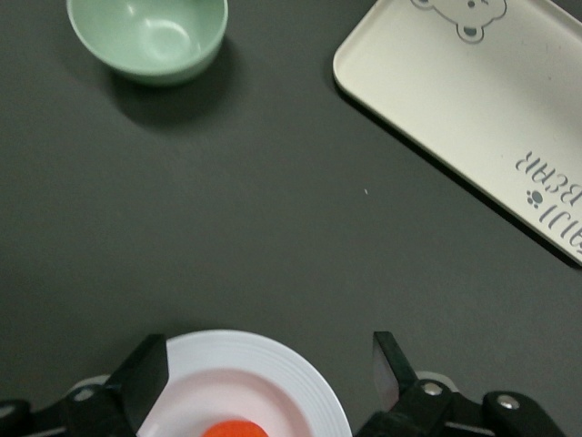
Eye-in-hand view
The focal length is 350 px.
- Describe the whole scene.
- A dark grey surface holds a green bowl at the upper left and a cream tray with a bear drawing and dark lettering at the upper right. At the bottom, a white and pale pink plate with an orange object on it sits between two black gripper fingers.
- From the camera's point of view, how much farther is pixel [213, 191] than the plate at [274, 373]?
- 51 mm
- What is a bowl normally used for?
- Holding food or liquids.
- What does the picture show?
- A robot gripper's view of a bowl, a tray and a plate with an orange item on a dark grey surface.
